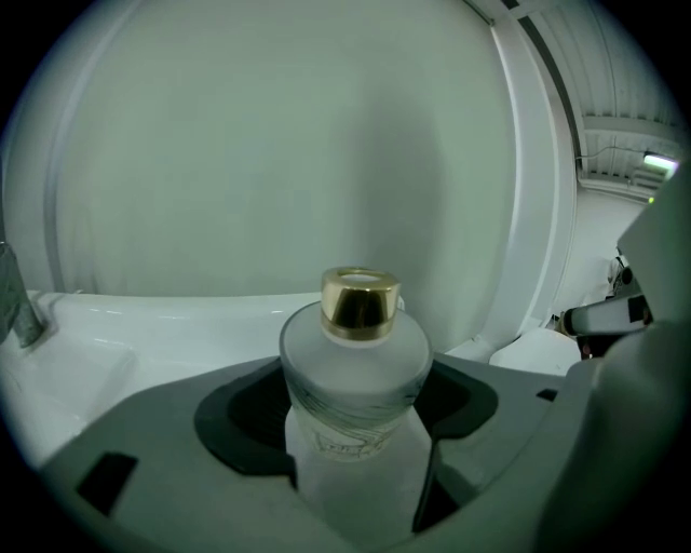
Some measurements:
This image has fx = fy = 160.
pixel (275, 177) range from camera (cm) ... 21.8
pixel (404, 199)/pixel (463, 278) closer to camera ... pixel (404, 199)
farthest of pixel (436, 188) and pixel (320, 244) ... pixel (436, 188)
sensor-to-pixel (448, 273) distance (cm) ... 43.0
pixel (404, 199) distance from pixel (448, 273) (cm) ... 26.6
pixel (349, 262) depth estimate (cm) ... 30.7
real distance pixel (436, 188) to pixel (349, 262) (cm) ... 27.2
